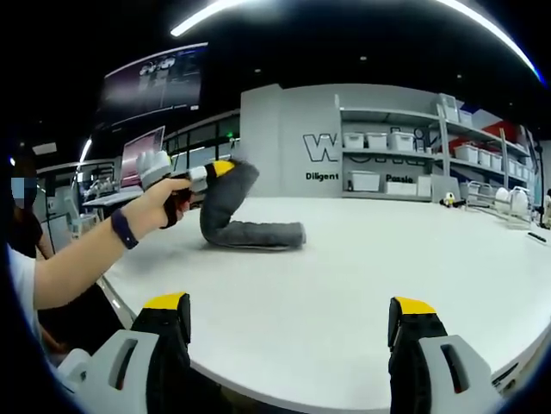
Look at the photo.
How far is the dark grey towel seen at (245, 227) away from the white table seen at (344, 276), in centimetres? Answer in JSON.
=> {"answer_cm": 20.5}
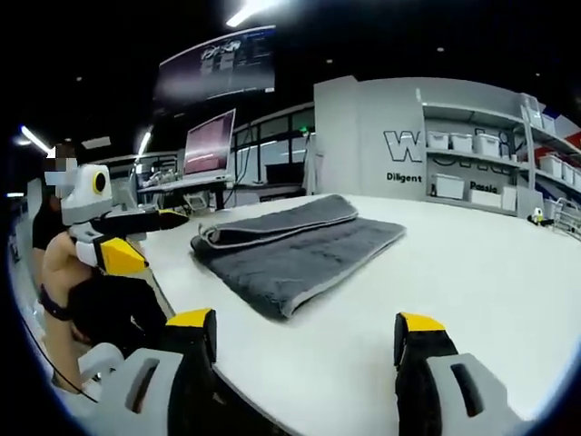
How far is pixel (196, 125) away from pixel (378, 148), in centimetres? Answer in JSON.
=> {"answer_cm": 259.9}
